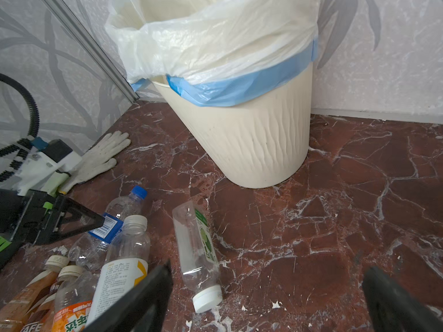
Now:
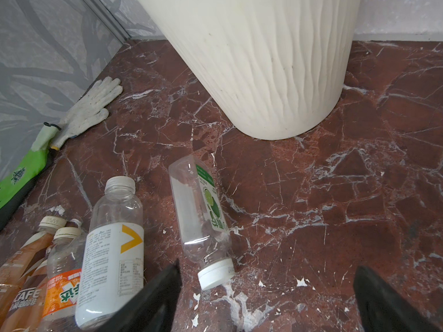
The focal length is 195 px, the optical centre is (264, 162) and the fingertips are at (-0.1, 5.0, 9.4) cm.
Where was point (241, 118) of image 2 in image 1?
[231, 172]
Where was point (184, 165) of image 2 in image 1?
[184, 208]
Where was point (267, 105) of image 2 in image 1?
[250, 165]
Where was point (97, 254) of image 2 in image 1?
[115, 283]
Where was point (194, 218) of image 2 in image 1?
[189, 253]
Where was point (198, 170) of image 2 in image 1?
[196, 212]
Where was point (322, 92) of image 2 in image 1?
[289, 156]
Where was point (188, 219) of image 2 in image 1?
[185, 254]
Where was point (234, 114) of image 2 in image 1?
[225, 169]
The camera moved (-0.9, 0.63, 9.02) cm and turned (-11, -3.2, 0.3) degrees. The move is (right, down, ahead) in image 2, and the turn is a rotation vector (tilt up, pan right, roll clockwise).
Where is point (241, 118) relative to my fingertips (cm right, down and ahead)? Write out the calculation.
Match in image 1: (231, 172)
Lens distortion: small, but non-square pixels can throw off triangulation
Depth by eye: about 28.4 cm
Right of the camera: about -3.3 cm
Down from the camera: about -6.1 cm
Offset = (right, down, depth) - fingertips = (-3.3, -6.1, 28.4) - (-0.1, 5.0, 9.4) = (-3.2, -11.1, 19.0) cm
Between the fingers? no
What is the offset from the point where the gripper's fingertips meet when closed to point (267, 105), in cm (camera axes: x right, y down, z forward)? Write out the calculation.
Match in image 1: (250, 165)
Lens distortion: small, but non-square pixels can throw off triangulation
Depth by eye: about 24.1 cm
Right of the camera: about 0.3 cm
Down from the camera: about -6.7 cm
Offset = (right, down, depth) - fingertips = (0.3, -6.7, 24.1) - (-0.1, 5.0, 9.4) = (0.4, -11.7, 14.7) cm
Between the fingers? no
